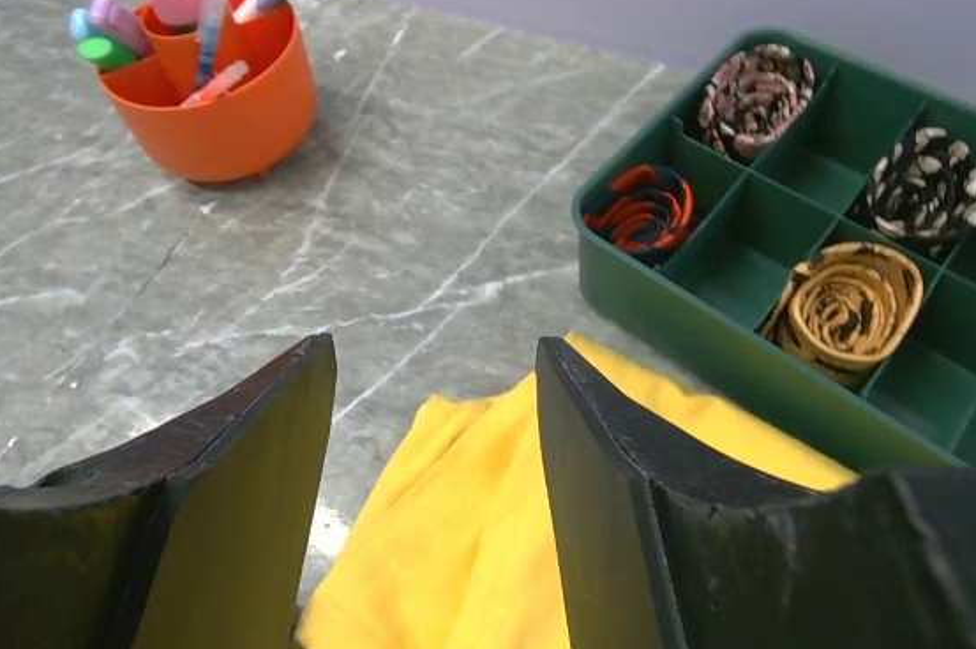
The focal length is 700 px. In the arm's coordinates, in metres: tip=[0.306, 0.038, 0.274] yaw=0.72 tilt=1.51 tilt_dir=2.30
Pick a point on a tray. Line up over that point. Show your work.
Tray: pixel (930, 410)
Going straight down, the gripper lands at: (484, 587)
Gap right in the picture ≈ 0.261 m
Gap up in the picture ≈ 0.102 m
Picture right, in the arm's axes = (cos(yaw), sin(yaw)) = (cos(0.72), sin(0.72)) = (0.752, 0.659)
Picture up, in the arm's axes = (-sin(yaw), cos(yaw)) = (-0.659, 0.752)
Move = gap right · picture right + gap up · picture up = 0.261 · (0.752, 0.659) + 0.102 · (-0.659, 0.752) = (0.129, 0.249) m
New position = tip + move = (0.306, 0.038) + (0.129, 0.249) = (0.435, 0.287) m
Length of the move = √(0.129² + 0.249²) = 0.280 m
Already lined up (within 0.02 m)? 0.280 ≥ 0.02, so no
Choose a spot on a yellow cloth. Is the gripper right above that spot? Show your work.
Yellow cloth: pixel (436, 600)
Going straight down, the gripper lands at: (484, 587)
Gap right in the picture ≈ -0.025 m
Gap up in the picture ≈ -0.002 m
Picture right, in the arm's axes = (cos(yaw), sin(yaw)) = (cos(0.72), sin(0.72)) = (0.752, 0.659)
Picture up, in the arm's axes = (-sin(yaw), cos(yaw)) = (-0.659, 0.752)
Move = gap right · picture right + gap up · picture up = -0.025 · (0.752, 0.659) + (-0.002) · (-0.659, 0.752) = (-0.017, -0.018) m
New position = tip + move = (0.306, 0.038) + (-0.017, -0.018) = (0.289, 0.020) m
Length of the move = √((-0.017)² + (-0.018)²) = 0.025 m
Lined up (within 0.02 m)? 0.025 ≥ 0.02, so no
